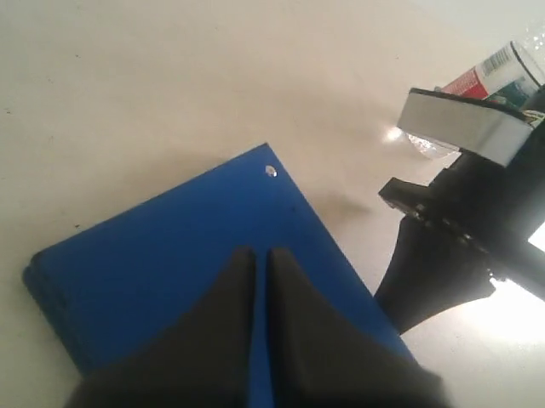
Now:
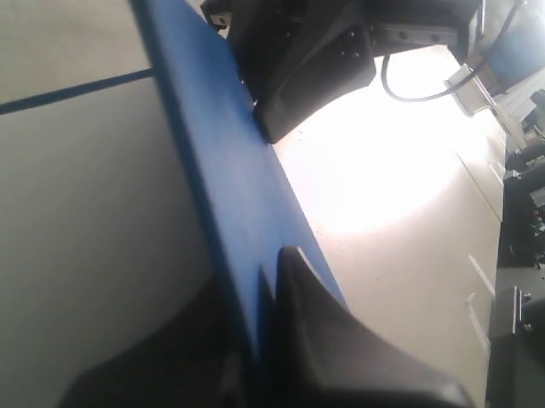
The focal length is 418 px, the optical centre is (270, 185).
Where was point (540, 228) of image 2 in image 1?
out of view
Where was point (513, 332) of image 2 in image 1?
out of view
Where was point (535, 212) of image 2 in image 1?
out of view
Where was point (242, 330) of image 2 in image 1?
on the gripper
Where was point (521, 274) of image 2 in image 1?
out of view
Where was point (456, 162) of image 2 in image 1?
out of view
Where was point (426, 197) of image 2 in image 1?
out of view
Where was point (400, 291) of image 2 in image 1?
out of view
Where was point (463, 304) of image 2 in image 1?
out of view
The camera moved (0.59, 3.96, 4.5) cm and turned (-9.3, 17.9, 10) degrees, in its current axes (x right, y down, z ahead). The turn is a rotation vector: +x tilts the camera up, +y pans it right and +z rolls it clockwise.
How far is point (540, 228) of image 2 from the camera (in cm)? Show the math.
In image 1: out of view, so can't triangulate
Depth by eye ≈ 116.3 cm
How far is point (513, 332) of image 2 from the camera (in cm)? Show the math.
In image 1: out of view, so can't triangulate
Depth by eye ≈ 41.7 cm
